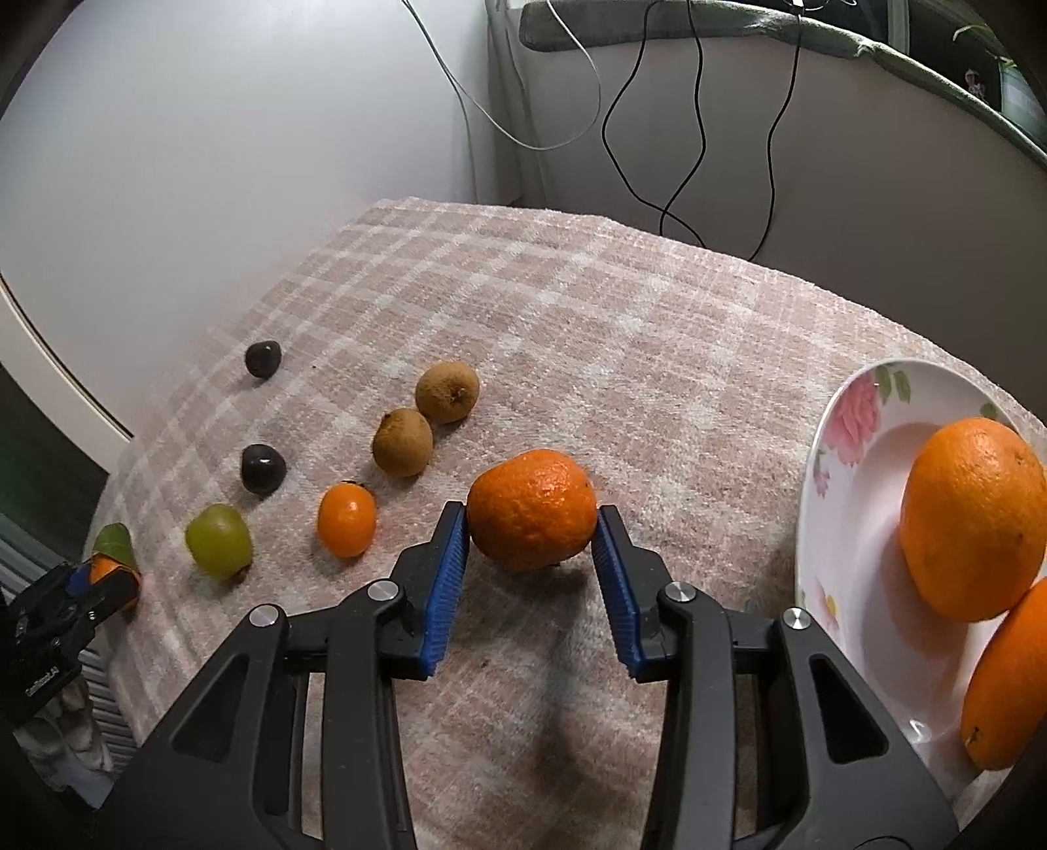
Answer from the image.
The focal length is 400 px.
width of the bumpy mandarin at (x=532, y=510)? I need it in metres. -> 0.038 metres wide.
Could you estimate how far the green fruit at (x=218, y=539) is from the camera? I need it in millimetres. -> 127 millimetres or so.
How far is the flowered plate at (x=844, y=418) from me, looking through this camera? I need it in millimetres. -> Approximately 109 millimetres.
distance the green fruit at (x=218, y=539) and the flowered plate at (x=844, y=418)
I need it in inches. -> Roughly 9.7 inches.
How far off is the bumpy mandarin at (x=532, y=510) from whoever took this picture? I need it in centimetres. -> It's roughly 10.4 centimetres from the lens.
